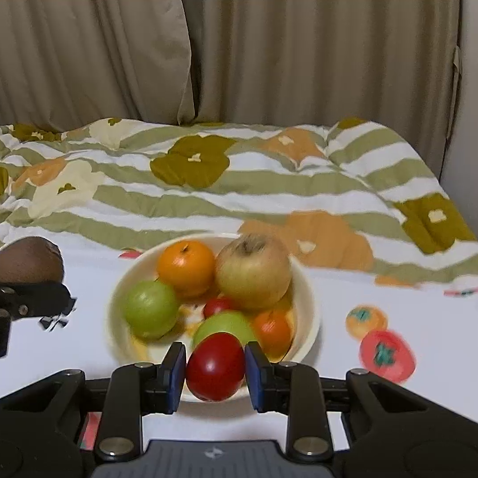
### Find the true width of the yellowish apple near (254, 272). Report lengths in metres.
0.069

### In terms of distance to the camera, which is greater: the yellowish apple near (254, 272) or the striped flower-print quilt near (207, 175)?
striped flower-print quilt

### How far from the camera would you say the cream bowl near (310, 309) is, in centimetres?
29.1

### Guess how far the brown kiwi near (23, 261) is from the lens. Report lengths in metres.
0.161

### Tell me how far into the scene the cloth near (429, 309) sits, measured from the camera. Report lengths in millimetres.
308

